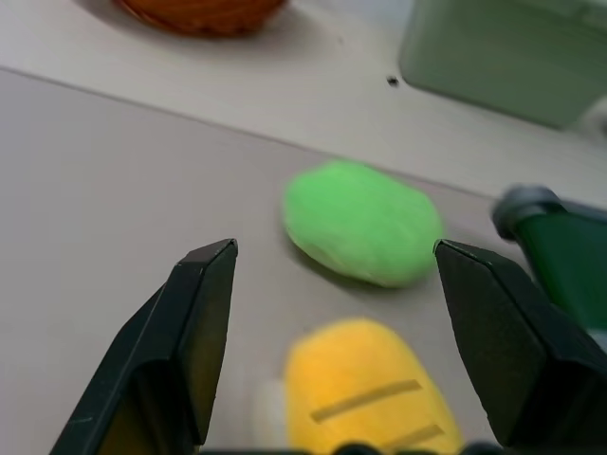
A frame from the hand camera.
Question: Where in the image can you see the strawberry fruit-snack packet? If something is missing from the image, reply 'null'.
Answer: null

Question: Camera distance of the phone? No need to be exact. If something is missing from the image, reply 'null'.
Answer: null

